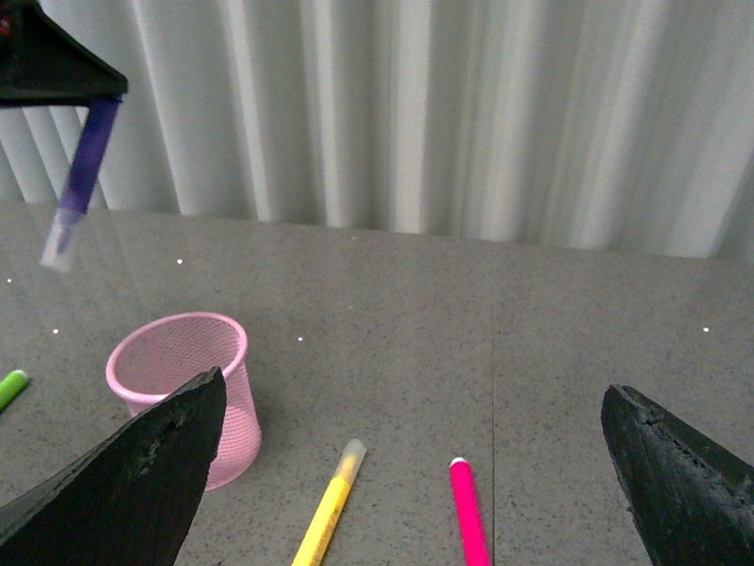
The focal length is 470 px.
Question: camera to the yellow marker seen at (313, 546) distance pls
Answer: 11.2 inches

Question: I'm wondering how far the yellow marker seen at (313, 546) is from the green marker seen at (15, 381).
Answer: 12.5 inches

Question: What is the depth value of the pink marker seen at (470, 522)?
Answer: 11.6 inches

